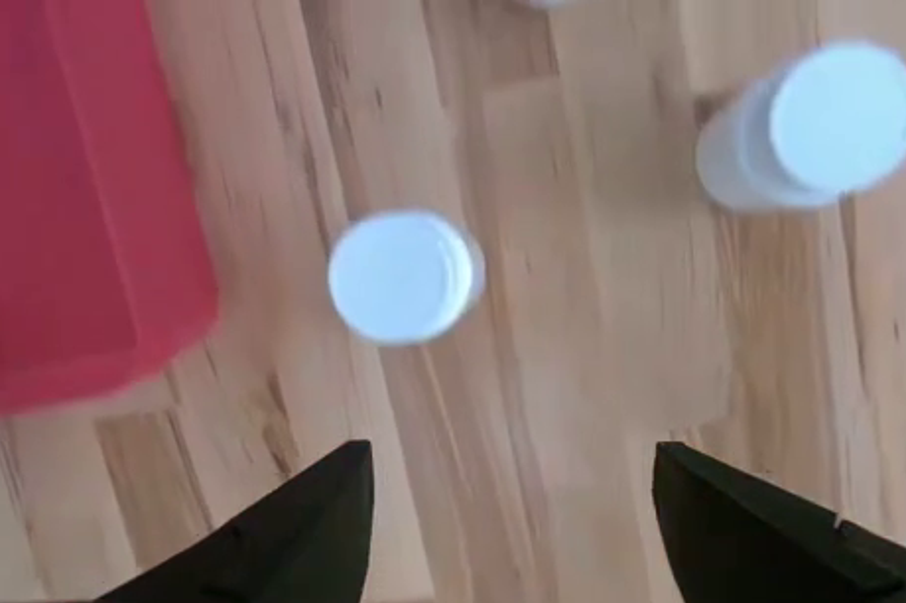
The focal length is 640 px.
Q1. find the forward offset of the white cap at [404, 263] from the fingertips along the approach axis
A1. 3.1 inches.

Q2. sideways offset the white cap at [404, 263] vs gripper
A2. Left by 1.0 inches.

